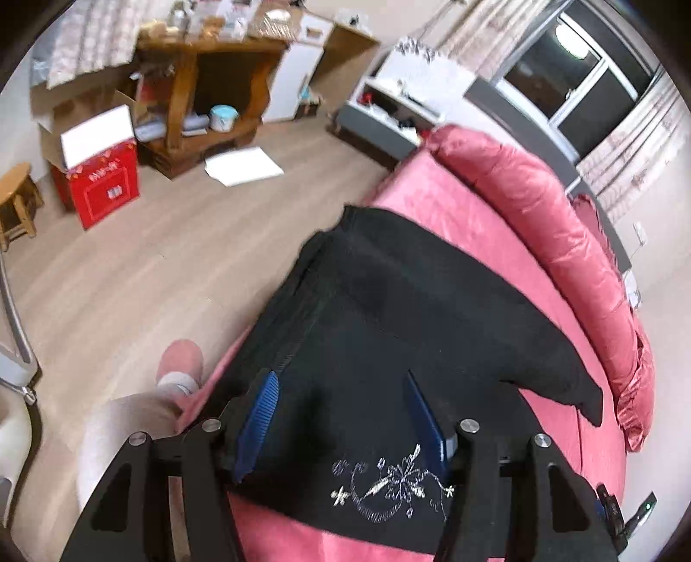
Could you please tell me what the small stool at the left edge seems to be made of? It seems to be made of wood.
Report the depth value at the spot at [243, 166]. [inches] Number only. 38.5
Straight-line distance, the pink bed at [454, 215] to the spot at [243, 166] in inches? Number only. 35.8
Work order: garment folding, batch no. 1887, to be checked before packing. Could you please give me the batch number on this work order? Batch no. 1887
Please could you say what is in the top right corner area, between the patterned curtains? A window
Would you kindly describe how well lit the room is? The room is brightly lit, although it is dark outside the window.
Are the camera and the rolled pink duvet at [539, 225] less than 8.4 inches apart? nope
